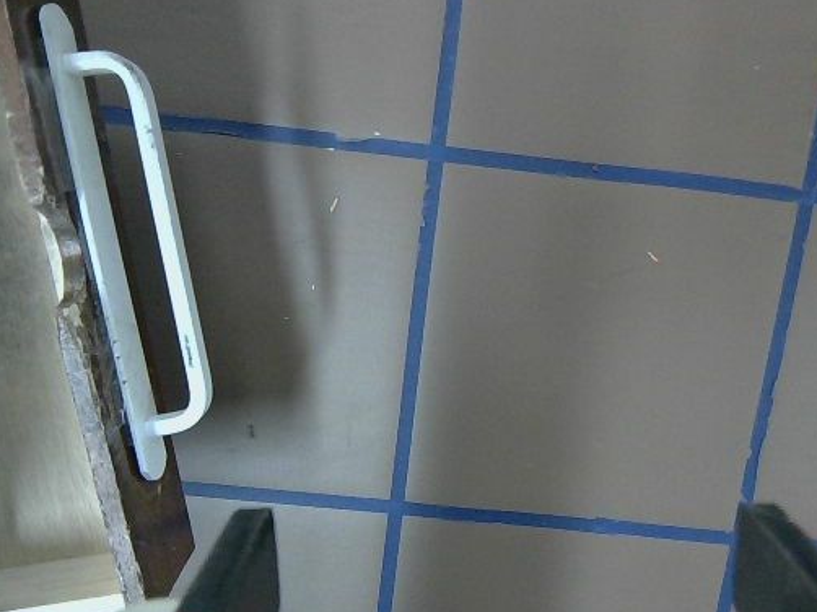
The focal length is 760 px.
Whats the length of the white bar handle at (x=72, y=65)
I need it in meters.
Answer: 0.162 meters
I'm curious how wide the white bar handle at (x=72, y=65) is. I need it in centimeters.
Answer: 3.6 centimeters
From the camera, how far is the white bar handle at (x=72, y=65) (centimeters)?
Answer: 30.9 centimeters
